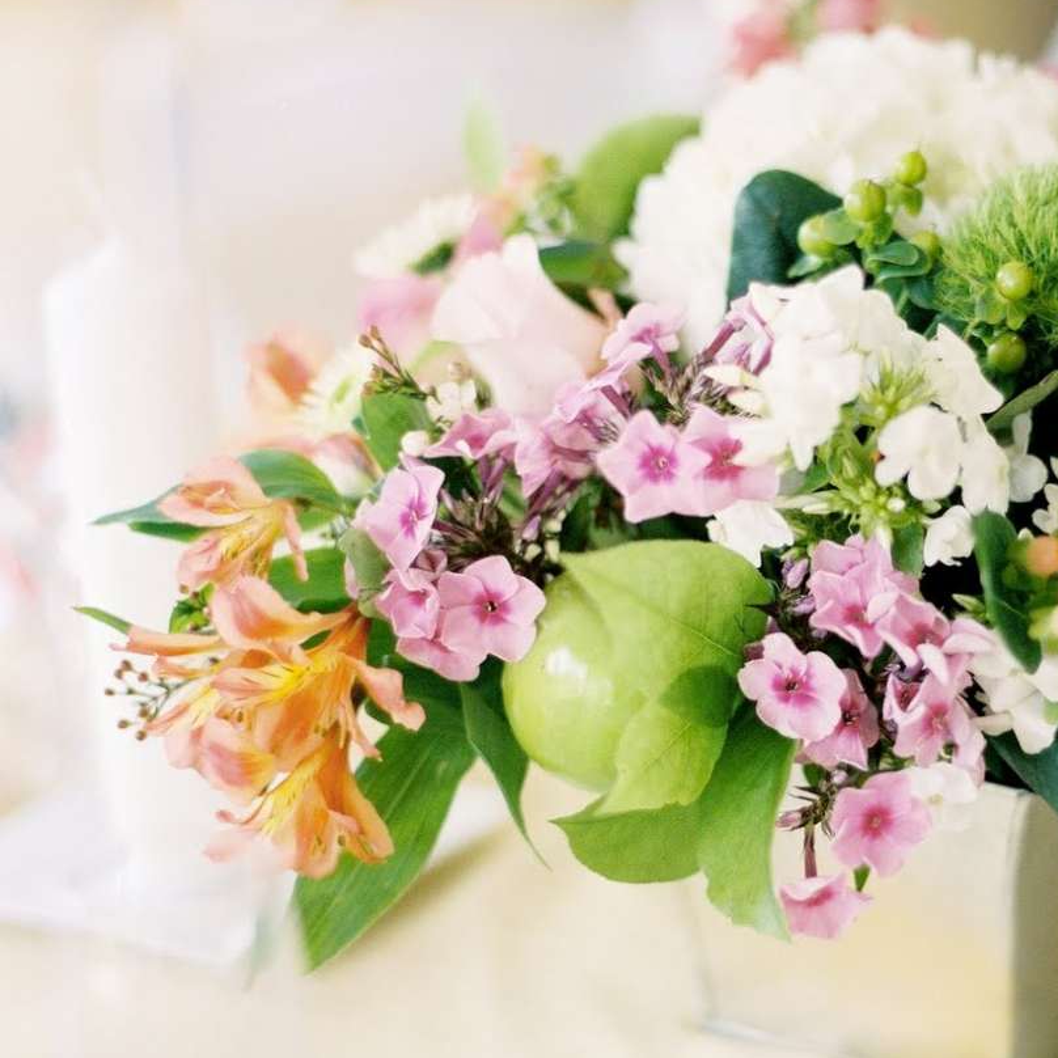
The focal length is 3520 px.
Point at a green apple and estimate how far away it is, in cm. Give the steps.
Position in the image: (570, 693)
Opposite edges: (562, 578), (576, 783)
Size in pixels = sqrt((576 - 562)^2 + (783 - 578)^2) = 205 px
Physical size: about 5.1 cm
Distance from the camera = focal length * physical size / size in pixels = 3520 * 5.1 / 205 = 87.6 cm
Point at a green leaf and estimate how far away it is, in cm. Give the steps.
Position in the image: (411, 829)
Opposite edges: (312, 968), (455, 715)
Size in pixels = sqrt((455 - 312)^2 + (968 - 715)^2) = 291 px
Physical size: about 7.4 cm
Distance from the camera = focal length * physical size / size in pixels = 3520 * 7.4 / 291 = 89.5 cm
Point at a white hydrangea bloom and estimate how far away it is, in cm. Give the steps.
Position in the image: (838, 147)
Opposite edges: (623, 245), (1052, 76)
Size in pixels = sqrt((1052 - 623)^2 + (245 - 76)^2) = 461 px
Physical size: about 12.1 cm
Distance from the camera = focal length * physical size / size in pixels = 3520 * 12.1 / 461 = 92.4 cm
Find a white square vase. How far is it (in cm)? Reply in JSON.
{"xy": [1001, 930], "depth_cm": 92.1}
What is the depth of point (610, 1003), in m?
1.011
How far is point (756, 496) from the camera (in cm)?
83.7
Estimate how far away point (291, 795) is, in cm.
83.4
